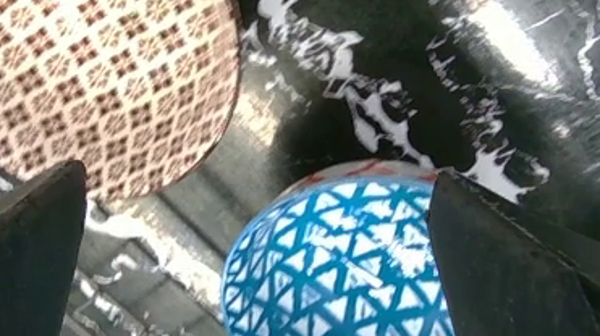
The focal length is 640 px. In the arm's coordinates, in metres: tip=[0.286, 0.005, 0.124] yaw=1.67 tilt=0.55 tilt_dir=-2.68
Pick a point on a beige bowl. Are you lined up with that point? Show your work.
Beige bowl: pixel (75, 13)
Spot straight below the gripper: (316, 50)
Error right in the picture ≈ -0.067 m
Error up in the picture ≈ 0.028 m
Picture right, in the arm's axes = (cos(yaw), sin(yaw)) = (cos(1.67), sin(1.67)) = (-0.099, 0.995)
Picture up, in the arm's axes = (-sin(yaw), cos(yaw)) = (-0.995, -0.099)
Move = error right × picture right + error up × picture up = -0.067 × (-0.099, 0.995) + 0.028 × (-0.995, -0.099) = (-0.021, -0.069) m
Goal = tip + move = (0.286, 0.005) + (-0.021, -0.069) = (0.265, -0.064) m
Length of the move = √((-0.021)² + (-0.069)²) = 0.072 m
Lined up (within 0.02 m)? 0.072 ≥ 0.02, so no
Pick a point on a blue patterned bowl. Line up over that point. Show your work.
Blue patterned bowl: pixel (337, 317)
Spot straight below the gripper: (316, 50)
Error right in the picture ≈ 0.016 m
Error up in the picture ≈ -0.092 m
Picture right, in the arm's axes = (cos(yaw), sin(yaw)) = (cos(1.67), sin(1.67)) = (-0.099, 0.995)
Picture up, in the arm's axes = (-sin(yaw), cos(yaw)) = (-0.995, -0.099)
Move = error right × picture right + error up × picture up = 0.016 × (-0.099, 0.995) + (-0.092) × (-0.995, -0.099) = (0.090, 0.025) m
Goal = tip + move = (0.286, 0.005) + (0.090, 0.025) = (0.376, 0.030) m
Length of the move = √(0.090² + 0.025²) = 0.093 m
Lined up before moving (within 0.02 m)? 0.093 ≥ 0.02, so no
